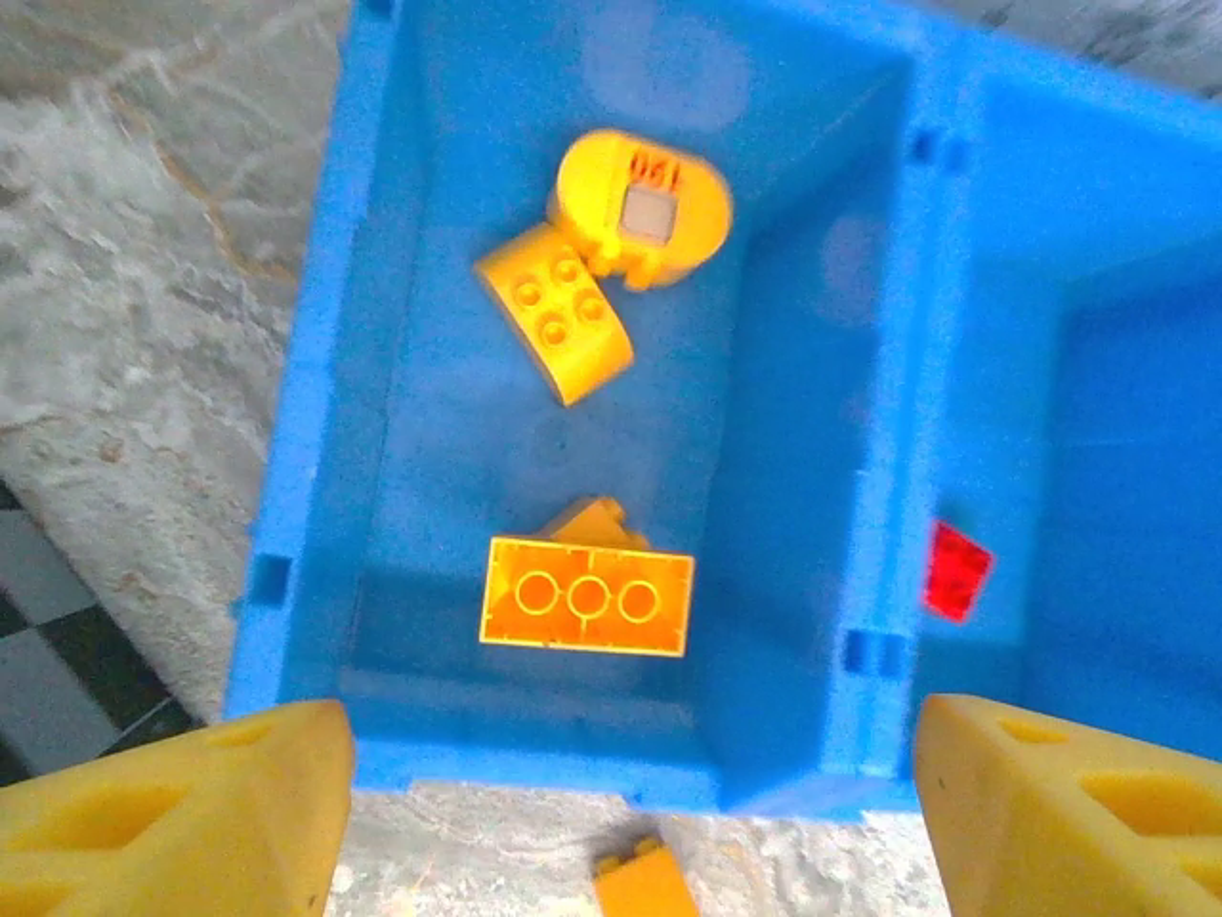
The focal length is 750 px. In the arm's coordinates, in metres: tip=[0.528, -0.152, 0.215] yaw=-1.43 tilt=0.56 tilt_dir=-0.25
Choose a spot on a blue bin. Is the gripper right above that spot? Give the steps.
Blue bin: pixel (306, 383)
Going straight down, the gripper lands at: (526, 604)
Gap right in the image ≈ -0.054 m
Gap up in the image ≈ 0.057 m
Image right, in the arm's axes = (cos(yaw), sin(yaw)) = (cos(-1.43), sin(-1.43)) = (0.140, -0.990)
Image up, in the arm's axes = (-sin(yaw), cos(yaw)) = (0.990, 0.140)
Move = gap right · image right + gap up · image up = -0.054 · (0.140, -0.990) + 0.057 · (0.990, 0.140) = (0.049, 0.061) m
New position = tip + move = (0.528, -0.152) + (0.049, 0.061) = (0.577, -0.091) m
Distance to move = √(0.049² + 0.061²) = 0.078 m
Lined up (within 0.02 m)? 0.078 ≥ 0.02, so no
